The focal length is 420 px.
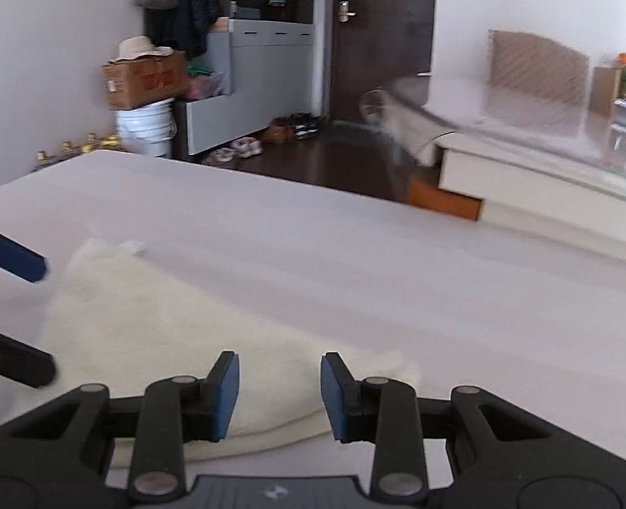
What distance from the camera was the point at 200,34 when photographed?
2.118 metres

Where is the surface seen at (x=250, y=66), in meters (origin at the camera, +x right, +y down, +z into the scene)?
(-0.380, -1.206, 2.459)

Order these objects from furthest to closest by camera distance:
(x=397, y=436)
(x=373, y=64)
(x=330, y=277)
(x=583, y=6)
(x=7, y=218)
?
(x=373, y=64)
(x=583, y=6)
(x=7, y=218)
(x=330, y=277)
(x=397, y=436)

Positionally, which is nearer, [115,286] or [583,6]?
[115,286]

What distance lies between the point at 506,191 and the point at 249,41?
2446 millimetres

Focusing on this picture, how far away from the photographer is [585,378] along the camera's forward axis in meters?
0.209

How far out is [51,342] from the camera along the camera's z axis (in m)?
0.200

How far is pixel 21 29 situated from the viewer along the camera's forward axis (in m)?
1.312

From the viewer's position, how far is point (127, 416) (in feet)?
0.275

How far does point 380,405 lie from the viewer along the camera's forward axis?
9.0 centimetres

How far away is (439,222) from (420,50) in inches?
119.74

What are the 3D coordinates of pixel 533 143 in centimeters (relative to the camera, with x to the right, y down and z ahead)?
(20.6, -10.3, 33.8)

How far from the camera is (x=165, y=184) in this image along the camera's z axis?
43.3 cm

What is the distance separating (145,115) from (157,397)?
2.115 meters

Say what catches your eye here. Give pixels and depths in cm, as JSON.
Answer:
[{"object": "towel", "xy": [165, 329], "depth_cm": 22.2}]

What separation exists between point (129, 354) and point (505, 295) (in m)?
0.255

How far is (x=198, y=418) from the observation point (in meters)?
0.090

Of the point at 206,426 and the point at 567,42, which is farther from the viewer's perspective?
the point at 567,42
